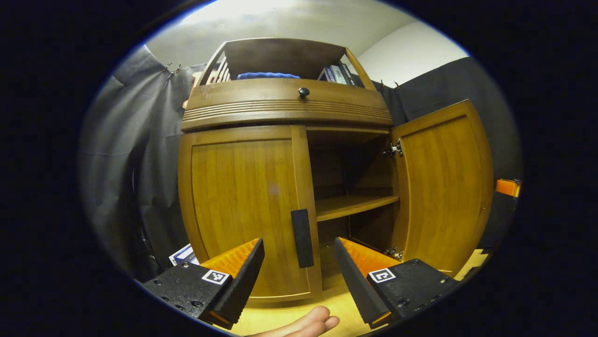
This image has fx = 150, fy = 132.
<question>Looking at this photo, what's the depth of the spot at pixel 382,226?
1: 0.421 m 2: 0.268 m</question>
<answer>1</answer>
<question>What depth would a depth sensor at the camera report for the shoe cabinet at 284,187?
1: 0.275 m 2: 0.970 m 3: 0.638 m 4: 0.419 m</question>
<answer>1</answer>
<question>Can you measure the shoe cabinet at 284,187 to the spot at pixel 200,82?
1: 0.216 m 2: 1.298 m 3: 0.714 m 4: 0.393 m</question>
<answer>4</answer>
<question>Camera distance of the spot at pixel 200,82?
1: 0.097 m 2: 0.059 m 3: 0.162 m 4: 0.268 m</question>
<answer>4</answer>
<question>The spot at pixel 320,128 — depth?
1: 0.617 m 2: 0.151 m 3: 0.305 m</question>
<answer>3</answer>
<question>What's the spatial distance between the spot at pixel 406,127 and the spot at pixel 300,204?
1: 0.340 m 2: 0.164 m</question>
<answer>1</answer>
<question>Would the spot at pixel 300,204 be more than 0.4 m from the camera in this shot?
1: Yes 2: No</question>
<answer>2</answer>
